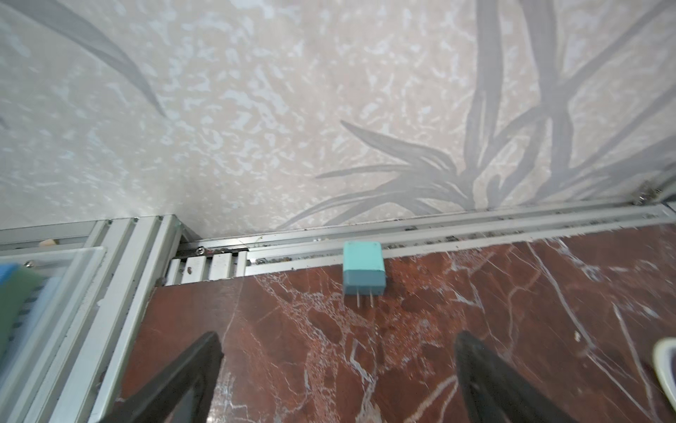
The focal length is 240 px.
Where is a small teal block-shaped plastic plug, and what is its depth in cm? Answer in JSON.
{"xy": [362, 253], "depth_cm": 24.4}
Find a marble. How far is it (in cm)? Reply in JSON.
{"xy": [569, 304], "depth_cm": 24.4}
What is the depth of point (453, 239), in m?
0.313
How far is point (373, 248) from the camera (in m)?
0.247
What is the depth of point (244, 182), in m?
0.275
